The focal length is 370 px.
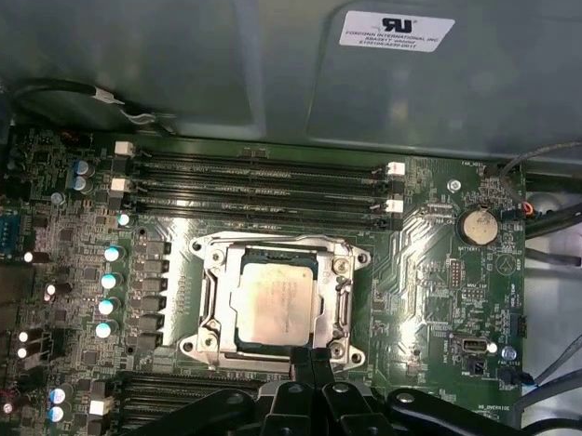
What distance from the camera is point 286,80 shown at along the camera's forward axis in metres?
0.14

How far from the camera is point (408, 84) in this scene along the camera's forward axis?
139mm

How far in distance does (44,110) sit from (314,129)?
0.14 metres

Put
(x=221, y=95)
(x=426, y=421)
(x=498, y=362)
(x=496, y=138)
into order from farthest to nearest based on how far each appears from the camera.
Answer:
1. (x=498, y=362)
2. (x=496, y=138)
3. (x=221, y=95)
4. (x=426, y=421)

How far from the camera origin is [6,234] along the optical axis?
199 millimetres

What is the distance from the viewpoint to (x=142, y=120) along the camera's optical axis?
7.67 inches

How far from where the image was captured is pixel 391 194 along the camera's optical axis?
20.1cm

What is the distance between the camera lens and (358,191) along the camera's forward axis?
0.696 ft

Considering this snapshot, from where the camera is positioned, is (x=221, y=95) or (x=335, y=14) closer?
(x=335, y=14)

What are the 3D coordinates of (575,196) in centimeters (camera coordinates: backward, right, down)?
(-23.5, 18.2, -1.4)

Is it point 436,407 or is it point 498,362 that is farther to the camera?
point 498,362

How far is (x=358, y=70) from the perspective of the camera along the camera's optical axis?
5.19 inches

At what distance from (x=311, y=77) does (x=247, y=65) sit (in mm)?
24

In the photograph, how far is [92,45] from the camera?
13.1 centimetres

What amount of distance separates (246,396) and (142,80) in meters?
0.13

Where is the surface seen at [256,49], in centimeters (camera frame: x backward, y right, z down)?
(-12.4, -1.2, -5.7)

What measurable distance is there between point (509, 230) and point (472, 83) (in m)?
0.12

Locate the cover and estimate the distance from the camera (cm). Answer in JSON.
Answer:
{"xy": [275, 302], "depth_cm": 19.9}
